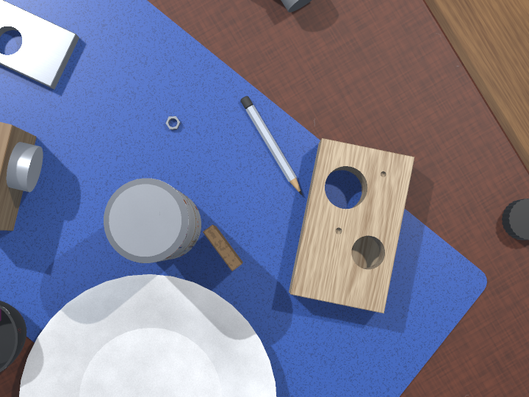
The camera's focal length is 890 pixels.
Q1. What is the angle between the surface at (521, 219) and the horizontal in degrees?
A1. 0 deg

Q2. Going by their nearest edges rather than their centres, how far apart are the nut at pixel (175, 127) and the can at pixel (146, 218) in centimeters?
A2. 5 cm

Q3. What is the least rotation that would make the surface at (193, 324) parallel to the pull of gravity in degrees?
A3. 67 deg

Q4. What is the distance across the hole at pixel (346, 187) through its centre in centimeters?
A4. 3 cm

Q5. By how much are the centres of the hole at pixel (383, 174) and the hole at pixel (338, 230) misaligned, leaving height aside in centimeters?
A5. 5 cm

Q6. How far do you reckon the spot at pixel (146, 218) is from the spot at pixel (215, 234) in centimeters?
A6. 8 cm

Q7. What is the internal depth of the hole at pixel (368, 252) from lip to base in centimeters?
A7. 3 cm

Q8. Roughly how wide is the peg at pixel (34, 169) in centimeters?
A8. 3 cm

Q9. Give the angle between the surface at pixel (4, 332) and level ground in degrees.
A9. 0 deg

